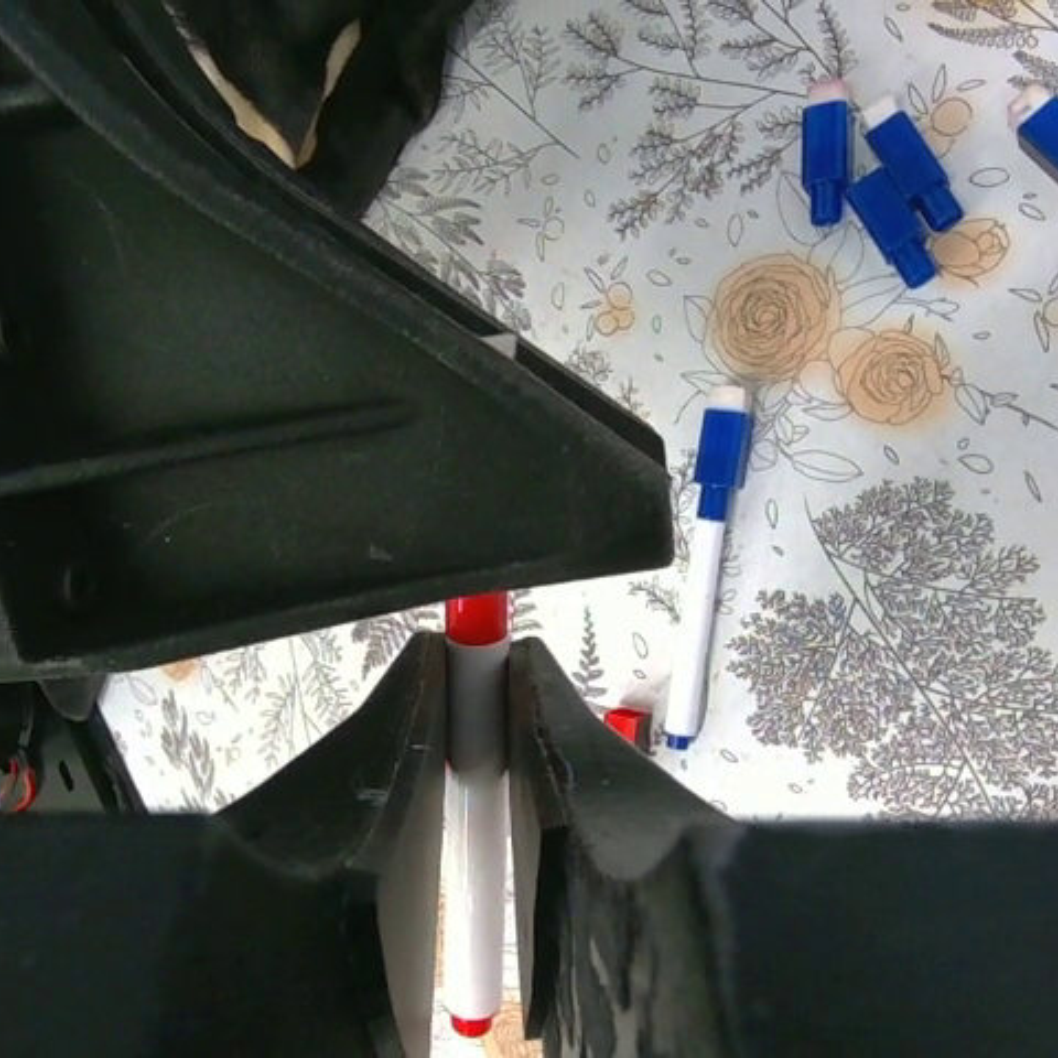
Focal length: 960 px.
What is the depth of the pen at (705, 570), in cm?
29.3
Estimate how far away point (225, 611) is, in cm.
11.5
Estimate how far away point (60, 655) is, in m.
0.11
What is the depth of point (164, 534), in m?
0.12
